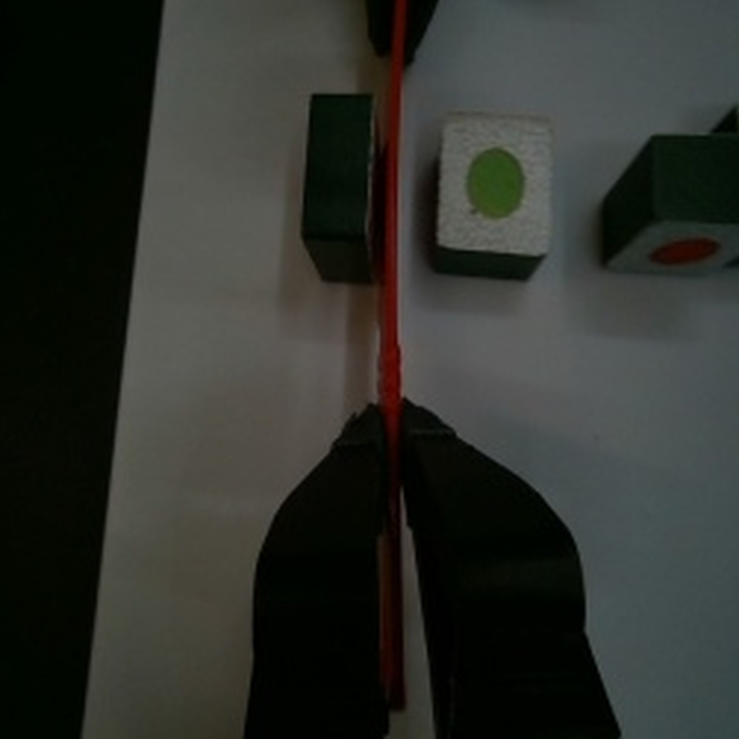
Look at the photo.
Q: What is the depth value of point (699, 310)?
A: 162 millimetres or so.
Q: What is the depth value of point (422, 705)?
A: 150 millimetres or so.
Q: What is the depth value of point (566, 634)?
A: 71 millimetres or so.
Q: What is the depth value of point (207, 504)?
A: 166 millimetres or so.
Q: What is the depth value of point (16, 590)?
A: 168 millimetres or so.
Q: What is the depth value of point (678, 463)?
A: 157 millimetres or so.
